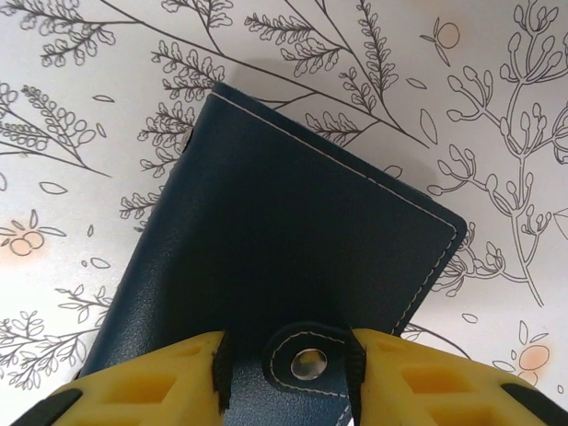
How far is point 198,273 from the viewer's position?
8.6 centimetres

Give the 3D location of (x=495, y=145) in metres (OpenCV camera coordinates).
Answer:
(0.066, -0.021, 0.111)

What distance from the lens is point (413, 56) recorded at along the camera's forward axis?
0.10 metres

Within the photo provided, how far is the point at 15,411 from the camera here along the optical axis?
107 millimetres

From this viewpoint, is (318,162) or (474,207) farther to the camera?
(474,207)

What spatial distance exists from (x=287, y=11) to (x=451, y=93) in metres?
0.05

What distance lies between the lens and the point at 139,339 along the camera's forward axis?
0.09 metres

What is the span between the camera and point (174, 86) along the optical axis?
93 millimetres

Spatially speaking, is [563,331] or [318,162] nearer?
[318,162]

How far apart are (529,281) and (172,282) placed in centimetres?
12.1

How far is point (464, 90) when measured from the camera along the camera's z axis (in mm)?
105

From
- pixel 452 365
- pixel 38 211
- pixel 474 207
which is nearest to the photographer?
pixel 452 365

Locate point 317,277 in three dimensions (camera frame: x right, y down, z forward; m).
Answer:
(0.008, 0.016, 0.088)

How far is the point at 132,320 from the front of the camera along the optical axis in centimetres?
8.8

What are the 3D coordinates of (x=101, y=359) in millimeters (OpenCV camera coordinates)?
(-46, 37, 90)

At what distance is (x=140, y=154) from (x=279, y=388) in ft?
0.23

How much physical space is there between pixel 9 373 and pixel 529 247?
0.556 ft

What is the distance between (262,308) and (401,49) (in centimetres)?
8.0

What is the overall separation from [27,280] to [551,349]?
0.590 ft

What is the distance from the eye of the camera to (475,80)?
0.10 meters

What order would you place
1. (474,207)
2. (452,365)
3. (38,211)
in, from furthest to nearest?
(474,207)
(38,211)
(452,365)

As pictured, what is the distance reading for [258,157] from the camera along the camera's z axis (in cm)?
8.1

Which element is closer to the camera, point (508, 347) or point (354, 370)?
point (354, 370)
